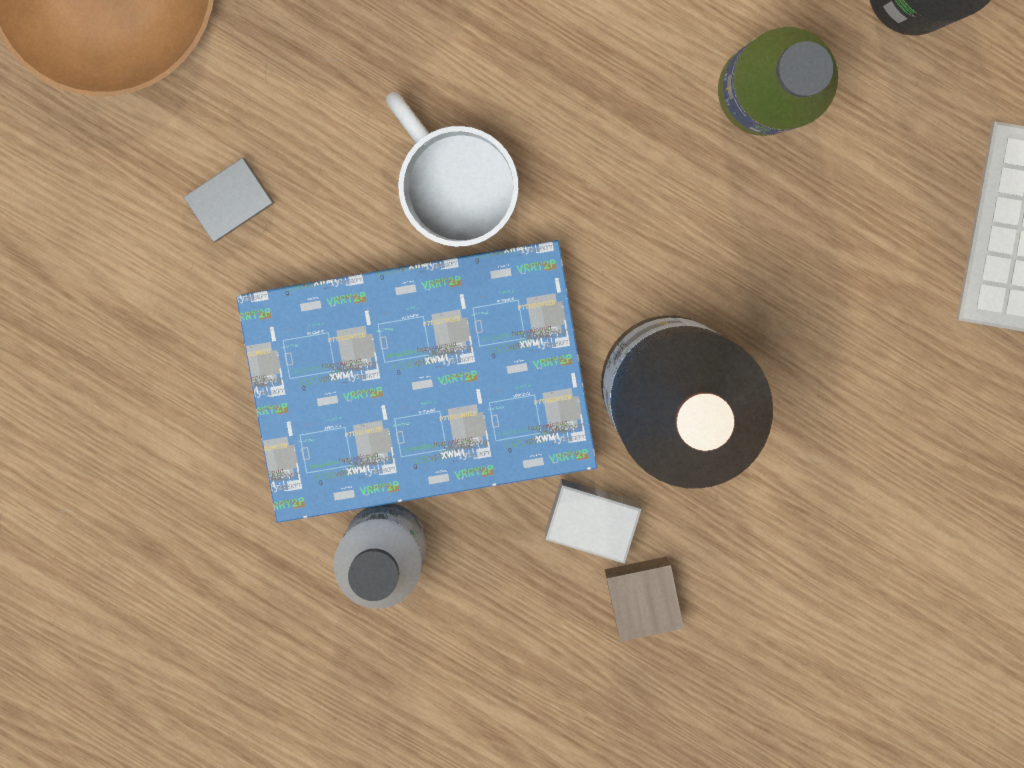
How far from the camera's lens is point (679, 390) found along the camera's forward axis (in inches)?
53.09

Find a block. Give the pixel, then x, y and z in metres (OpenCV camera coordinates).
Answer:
[229,200], at (-0.181, -0.118, 1.602)

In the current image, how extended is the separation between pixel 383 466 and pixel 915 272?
1.210ft

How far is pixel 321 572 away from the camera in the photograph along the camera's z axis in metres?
1.637

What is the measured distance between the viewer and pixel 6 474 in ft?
5.357

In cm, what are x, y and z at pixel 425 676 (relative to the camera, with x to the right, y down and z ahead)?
(-5.7, 19.2, 164.2)

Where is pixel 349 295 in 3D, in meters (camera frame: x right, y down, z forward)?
(-0.102, -0.055, 1.563)

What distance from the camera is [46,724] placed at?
164.4 cm

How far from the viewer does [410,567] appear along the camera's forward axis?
4.985ft

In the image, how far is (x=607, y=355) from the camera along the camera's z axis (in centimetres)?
162.2

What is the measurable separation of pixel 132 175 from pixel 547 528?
353 mm

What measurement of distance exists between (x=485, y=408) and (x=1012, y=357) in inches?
13.76

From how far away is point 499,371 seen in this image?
1.566m

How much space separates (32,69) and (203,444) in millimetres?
264

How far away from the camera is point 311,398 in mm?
1567
